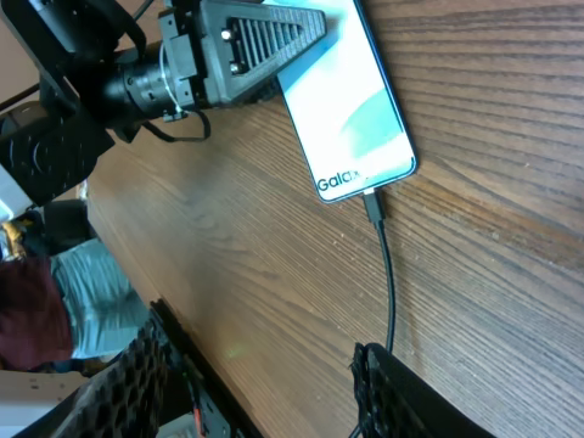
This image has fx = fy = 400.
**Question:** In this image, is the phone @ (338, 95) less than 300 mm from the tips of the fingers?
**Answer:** Yep

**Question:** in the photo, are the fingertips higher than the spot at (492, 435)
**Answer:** Yep

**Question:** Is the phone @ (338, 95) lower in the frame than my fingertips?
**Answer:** Nope

